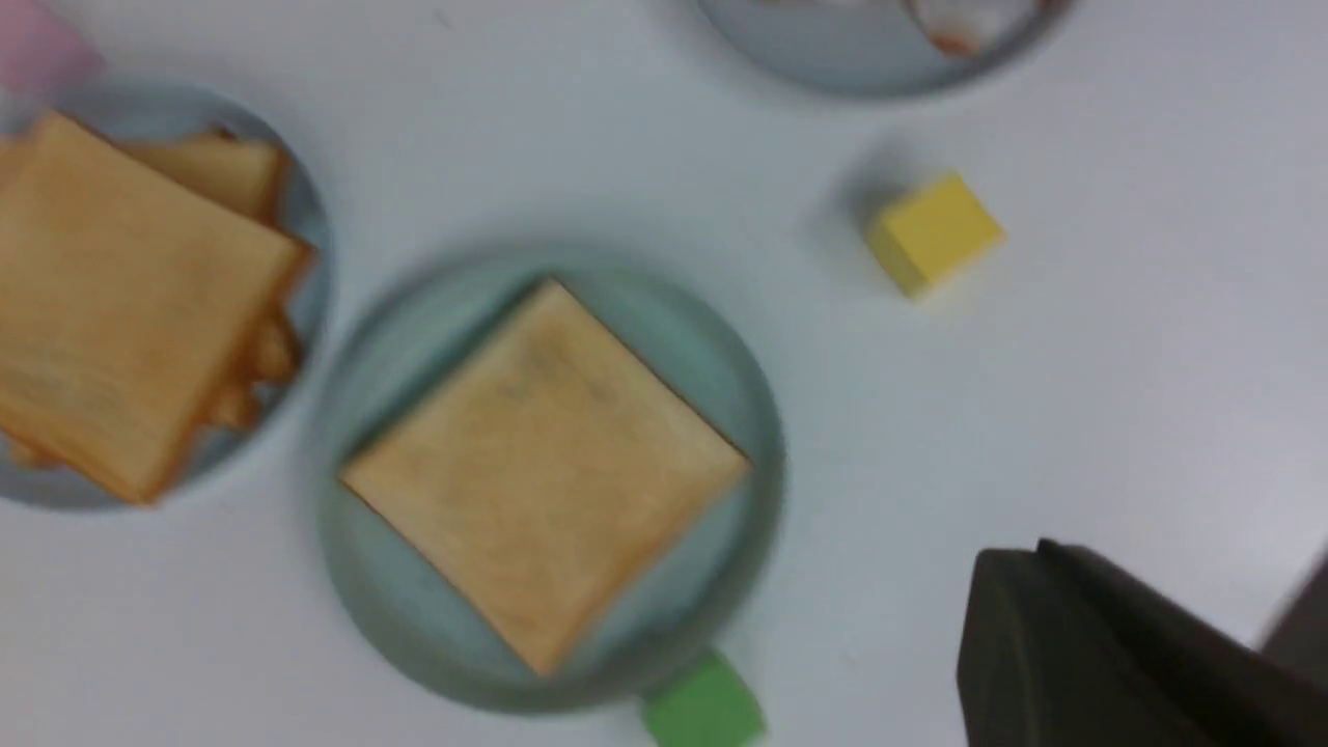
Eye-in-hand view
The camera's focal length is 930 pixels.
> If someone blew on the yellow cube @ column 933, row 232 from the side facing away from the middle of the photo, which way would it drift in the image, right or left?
left
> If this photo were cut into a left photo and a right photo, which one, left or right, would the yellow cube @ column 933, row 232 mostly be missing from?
left
